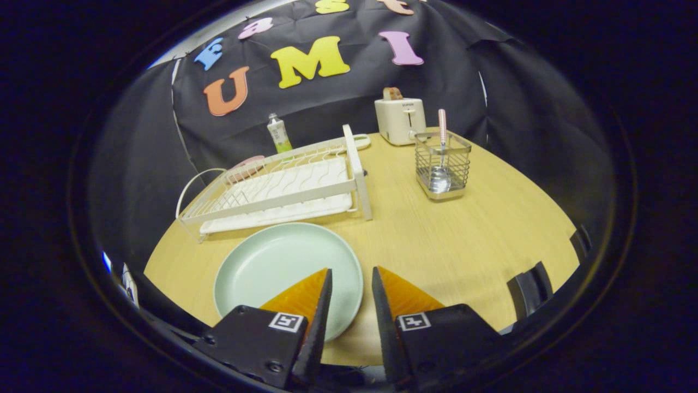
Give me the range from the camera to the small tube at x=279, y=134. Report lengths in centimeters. 52.2cm
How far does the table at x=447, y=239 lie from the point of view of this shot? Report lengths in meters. 0.195m
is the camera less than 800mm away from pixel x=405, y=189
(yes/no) Yes
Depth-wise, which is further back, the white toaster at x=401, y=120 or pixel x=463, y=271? The white toaster at x=401, y=120
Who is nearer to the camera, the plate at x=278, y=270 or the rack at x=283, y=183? The plate
